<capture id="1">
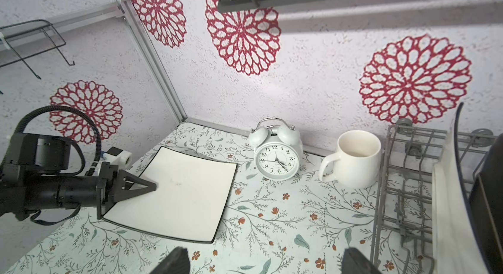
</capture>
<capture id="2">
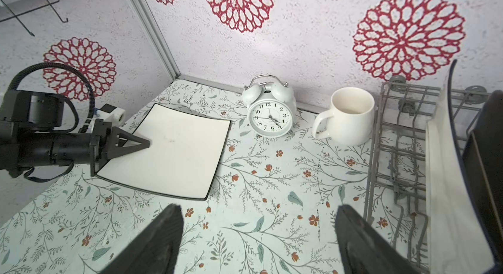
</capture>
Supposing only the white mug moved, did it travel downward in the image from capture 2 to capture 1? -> yes
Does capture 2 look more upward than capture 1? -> no
